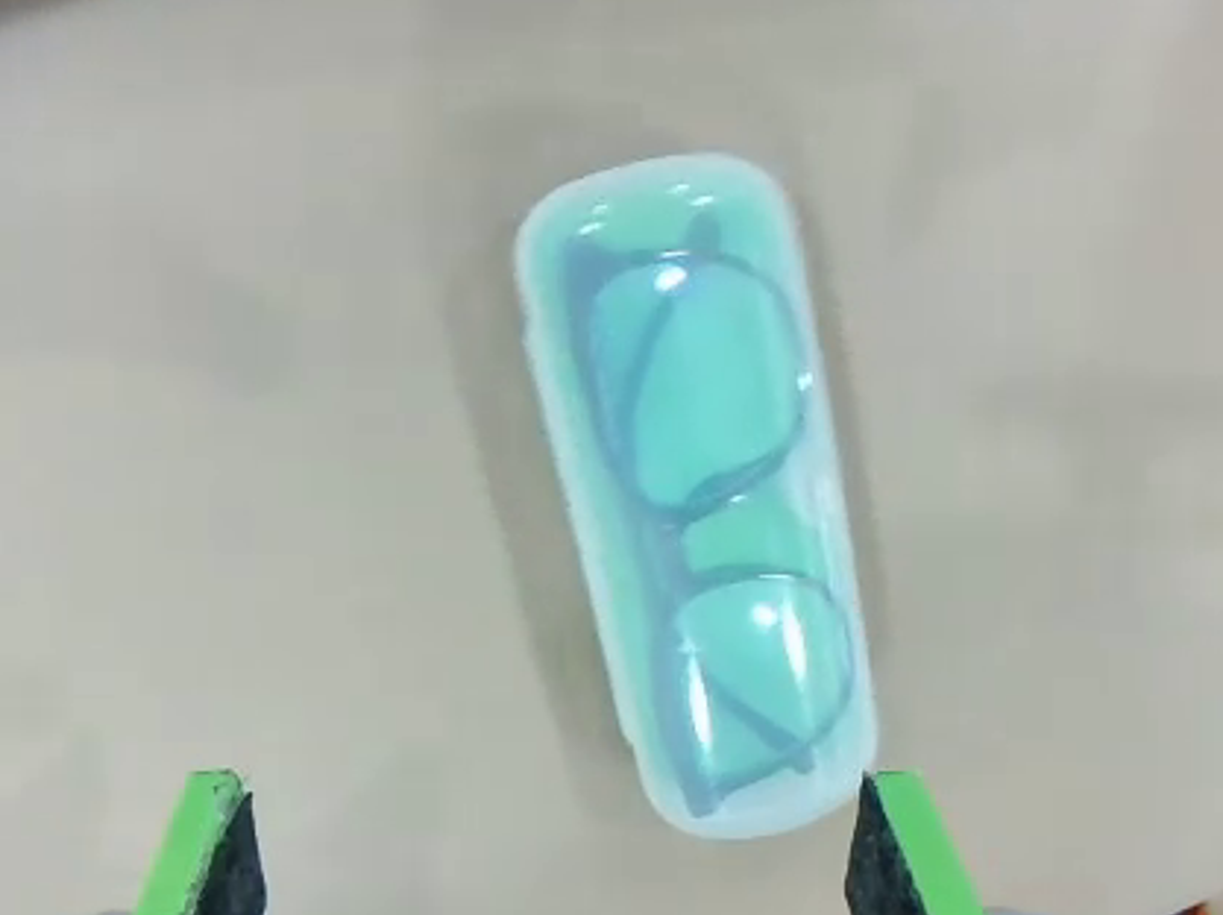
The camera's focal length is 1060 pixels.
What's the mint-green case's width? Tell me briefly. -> About 0.062 m.
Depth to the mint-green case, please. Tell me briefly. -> About 0.222 m from the camera.
